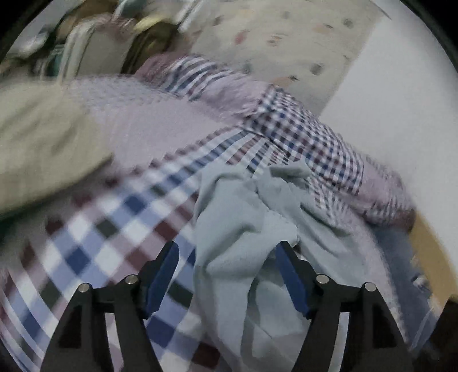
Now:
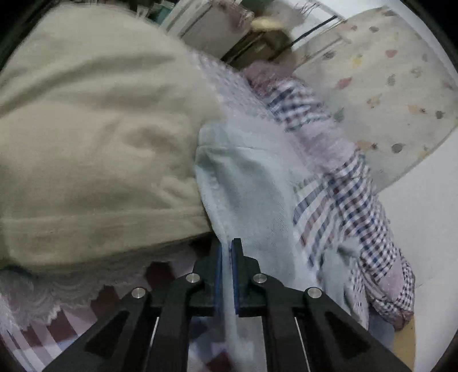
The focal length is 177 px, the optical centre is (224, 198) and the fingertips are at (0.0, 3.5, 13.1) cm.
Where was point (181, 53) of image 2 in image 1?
[47, 93]
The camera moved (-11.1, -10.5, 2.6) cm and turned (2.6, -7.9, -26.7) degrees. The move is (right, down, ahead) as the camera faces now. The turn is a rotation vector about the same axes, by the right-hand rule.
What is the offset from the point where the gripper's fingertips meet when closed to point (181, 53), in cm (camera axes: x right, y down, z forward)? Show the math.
Same point in image 1: (47, 93)
Lens distortion: too large to triangulate
Depth by eye ≈ 15.4 cm
Right of the camera ≈ -5.1 cm
Down from the camera ≈ -17.3 cm
Offset = (right, down, depth) - fingertips = (-5.1, -17.3, 15.4) - (0.0, 3.5, 13.1) = (-5.1, -20.8, 2.3) cm
Between the fingers? no
